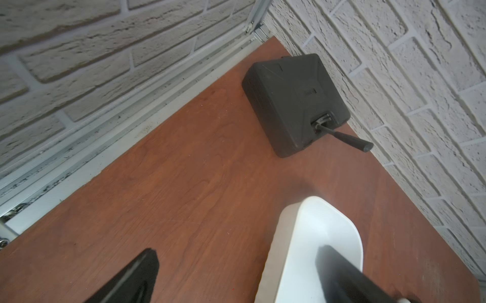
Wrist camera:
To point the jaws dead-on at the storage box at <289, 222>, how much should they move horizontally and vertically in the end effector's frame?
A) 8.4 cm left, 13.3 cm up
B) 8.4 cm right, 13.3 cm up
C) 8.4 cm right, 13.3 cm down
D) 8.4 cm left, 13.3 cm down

C

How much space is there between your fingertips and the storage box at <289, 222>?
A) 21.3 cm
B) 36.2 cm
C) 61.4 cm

A

